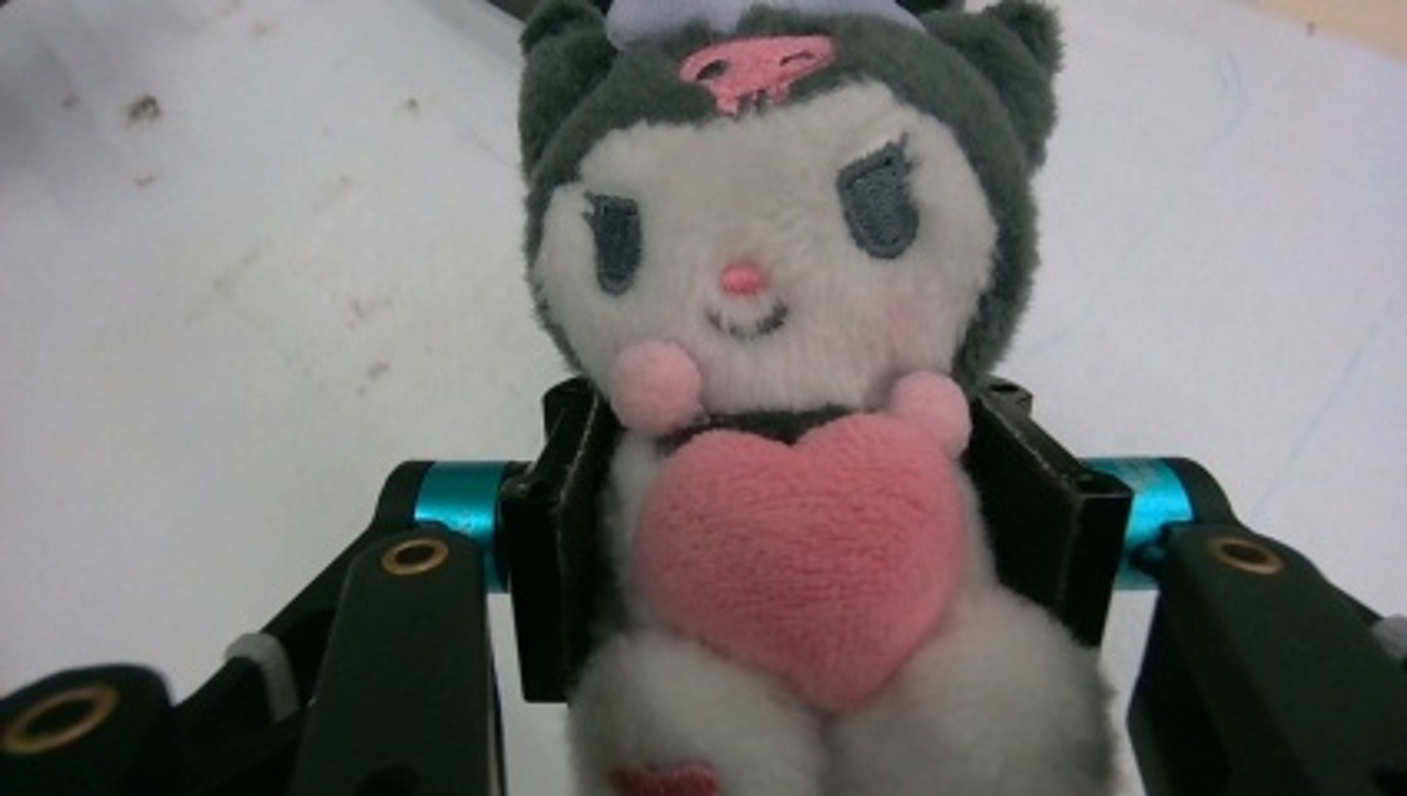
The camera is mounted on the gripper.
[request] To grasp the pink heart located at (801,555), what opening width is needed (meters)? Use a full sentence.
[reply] The pink heart located at (801,555) is roughly 0.030 meters across.
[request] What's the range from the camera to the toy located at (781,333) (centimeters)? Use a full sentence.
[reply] The distance from the camera to the toy located at (781,333) is 7.8 centimeters.
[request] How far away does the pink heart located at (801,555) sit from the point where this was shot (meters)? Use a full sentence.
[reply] The pink heart located at (801,555) has a depth from the camera of 0.066 meters.
